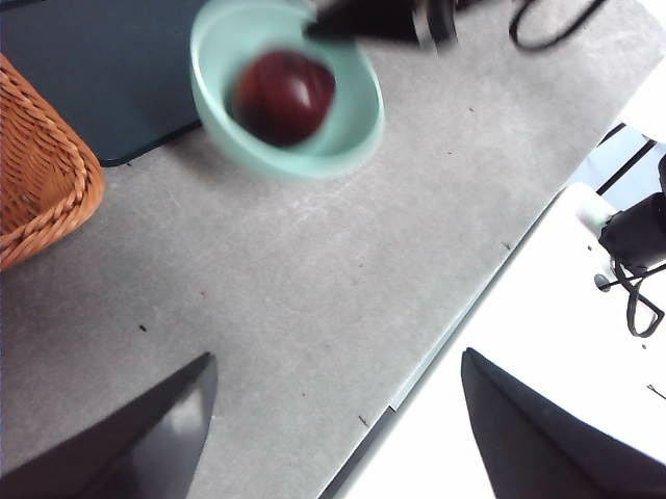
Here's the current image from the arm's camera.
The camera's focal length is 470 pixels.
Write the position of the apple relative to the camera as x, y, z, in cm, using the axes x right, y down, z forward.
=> (-3.6, -10.5, 31.1)
